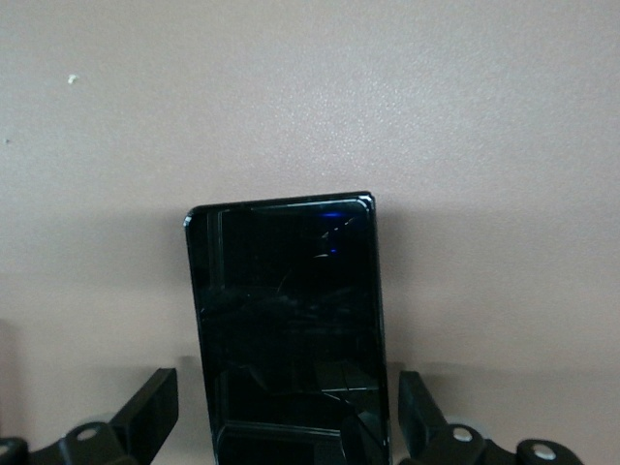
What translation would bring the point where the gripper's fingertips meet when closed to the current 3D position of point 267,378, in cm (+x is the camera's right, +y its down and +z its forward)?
(-0.7, -0.9, -2.4)

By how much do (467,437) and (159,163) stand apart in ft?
0.454

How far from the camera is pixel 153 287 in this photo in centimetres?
15.2

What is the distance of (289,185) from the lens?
143mm

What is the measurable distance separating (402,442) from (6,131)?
0.665ft

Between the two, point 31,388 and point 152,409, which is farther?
point 31,388

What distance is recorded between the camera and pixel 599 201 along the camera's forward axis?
0.137 m

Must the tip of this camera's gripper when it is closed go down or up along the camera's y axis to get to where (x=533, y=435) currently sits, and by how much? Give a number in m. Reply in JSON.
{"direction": "down", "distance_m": 0.018}

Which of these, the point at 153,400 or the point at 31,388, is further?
the point at 31,388

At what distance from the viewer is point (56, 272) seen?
153 millimetres

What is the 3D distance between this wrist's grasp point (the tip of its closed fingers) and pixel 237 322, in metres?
0.044

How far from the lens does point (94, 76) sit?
142 mm

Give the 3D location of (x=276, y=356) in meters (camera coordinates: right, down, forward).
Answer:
(-0.014, 0.044, 0.139)

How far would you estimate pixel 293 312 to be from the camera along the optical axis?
0.137m

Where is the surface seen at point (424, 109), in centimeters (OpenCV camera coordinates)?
(4.1, -4.6, 13.7)

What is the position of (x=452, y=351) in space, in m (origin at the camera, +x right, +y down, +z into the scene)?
(0.055, 0.045, 0.148)

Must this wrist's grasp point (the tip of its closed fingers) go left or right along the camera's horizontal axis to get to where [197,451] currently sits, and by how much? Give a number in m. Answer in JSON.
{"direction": "left", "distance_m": 0.040}

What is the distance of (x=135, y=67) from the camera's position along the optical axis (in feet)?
0.462

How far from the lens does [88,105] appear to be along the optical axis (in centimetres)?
14.4

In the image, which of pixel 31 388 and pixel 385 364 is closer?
pixel 385 364

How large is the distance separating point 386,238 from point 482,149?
0.158ft

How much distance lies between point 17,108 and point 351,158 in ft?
0.430

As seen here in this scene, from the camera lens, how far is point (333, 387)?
139mm

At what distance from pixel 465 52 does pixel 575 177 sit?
6.1 cm

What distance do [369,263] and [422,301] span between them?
0.031m
